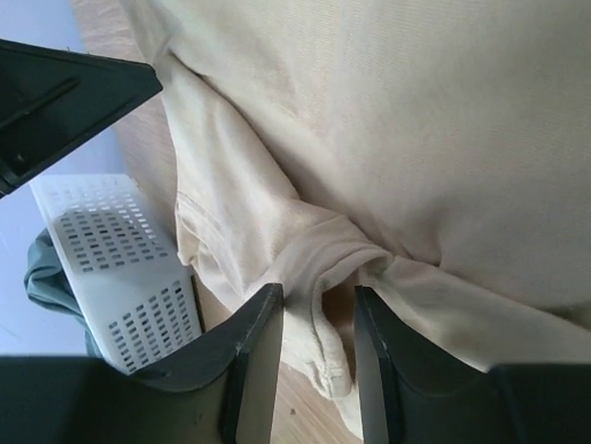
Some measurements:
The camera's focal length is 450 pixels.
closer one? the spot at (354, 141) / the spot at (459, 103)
the spot at (459, 103)
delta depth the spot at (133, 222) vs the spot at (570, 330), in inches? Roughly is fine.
16 inches
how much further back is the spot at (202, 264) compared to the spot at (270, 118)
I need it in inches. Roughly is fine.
4 inches
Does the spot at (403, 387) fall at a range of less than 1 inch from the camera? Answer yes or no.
no
